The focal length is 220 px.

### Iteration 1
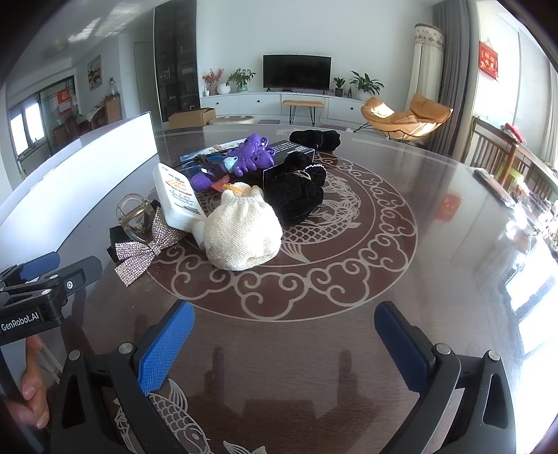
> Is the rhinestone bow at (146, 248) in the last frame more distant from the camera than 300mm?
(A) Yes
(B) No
(B)

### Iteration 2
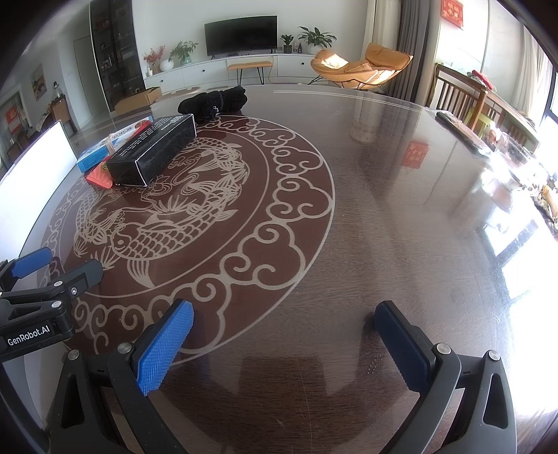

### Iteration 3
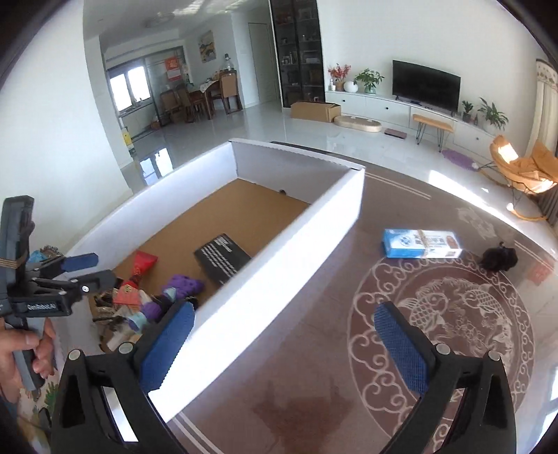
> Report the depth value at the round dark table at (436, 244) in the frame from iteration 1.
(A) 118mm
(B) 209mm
(B)
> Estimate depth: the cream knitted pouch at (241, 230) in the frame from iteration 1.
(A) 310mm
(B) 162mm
(B)
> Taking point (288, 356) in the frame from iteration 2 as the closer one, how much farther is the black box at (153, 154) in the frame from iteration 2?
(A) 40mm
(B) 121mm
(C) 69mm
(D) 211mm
(C)
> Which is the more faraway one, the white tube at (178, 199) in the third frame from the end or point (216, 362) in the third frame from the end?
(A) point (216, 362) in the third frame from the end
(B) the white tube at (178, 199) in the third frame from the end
(B)
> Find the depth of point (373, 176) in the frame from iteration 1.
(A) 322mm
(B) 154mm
(A)
